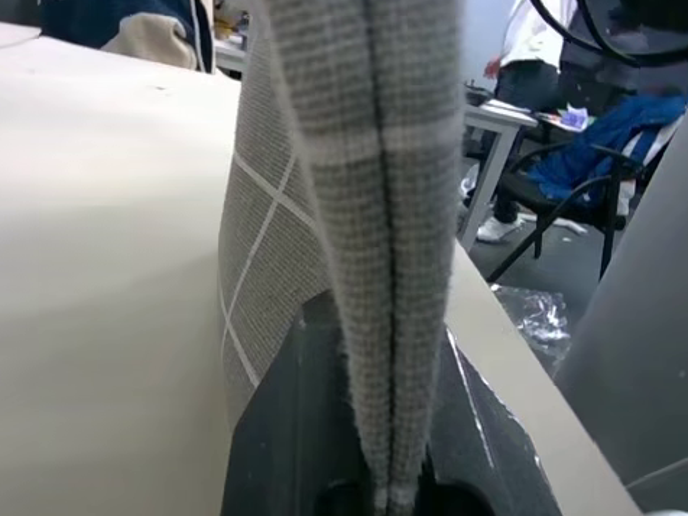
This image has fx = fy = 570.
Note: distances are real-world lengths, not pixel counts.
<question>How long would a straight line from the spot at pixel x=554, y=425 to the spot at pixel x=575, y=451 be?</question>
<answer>~0.016 m</answer>
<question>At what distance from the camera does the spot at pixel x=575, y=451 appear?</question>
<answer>~0.215 m</answer>
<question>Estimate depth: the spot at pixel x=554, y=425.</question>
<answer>~0.229 m</answer>
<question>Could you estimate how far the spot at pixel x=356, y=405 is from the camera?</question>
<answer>~0.062 m</answer>
